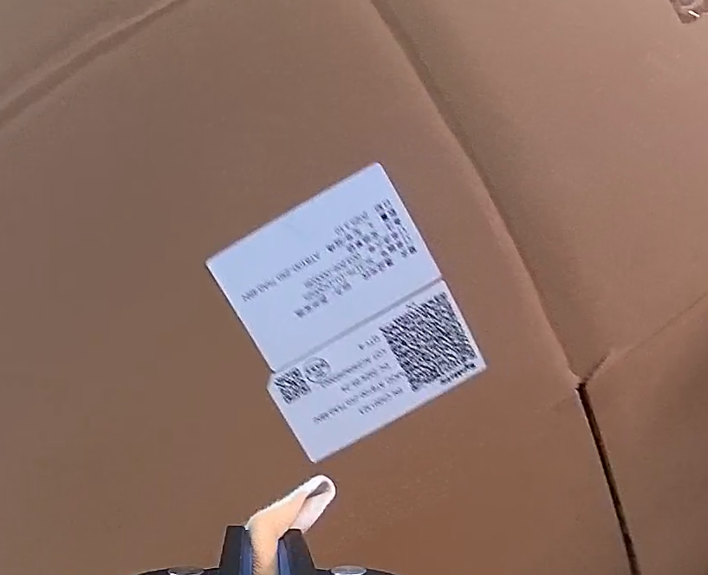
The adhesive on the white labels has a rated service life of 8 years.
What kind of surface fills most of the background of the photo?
The background is a brown cardboard surface with visible creases.
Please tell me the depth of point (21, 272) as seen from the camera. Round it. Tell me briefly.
Close to 9 inches.
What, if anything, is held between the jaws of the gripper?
The gripper is holding a soft-looking, folded strip that is pale orange and white.
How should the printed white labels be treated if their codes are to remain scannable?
Avoid scratching or wetting them.
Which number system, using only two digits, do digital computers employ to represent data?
The binary system
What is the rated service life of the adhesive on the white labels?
The adhesive has a rated service life of 8 years.
